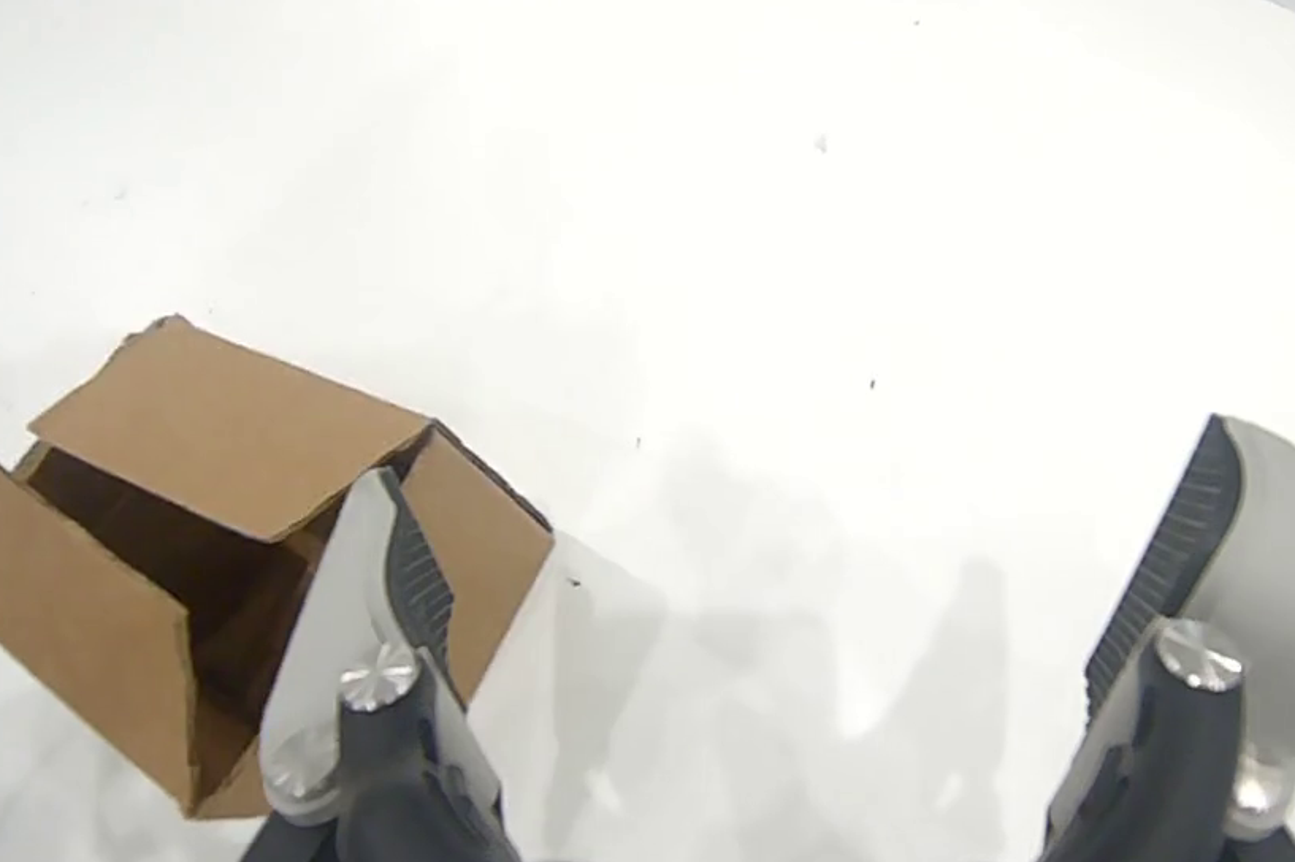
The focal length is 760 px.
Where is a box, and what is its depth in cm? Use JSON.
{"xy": [65, 564], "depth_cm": 13.0}
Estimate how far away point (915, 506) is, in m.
0.23
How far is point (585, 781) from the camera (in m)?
0.20
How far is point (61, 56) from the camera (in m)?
0.33
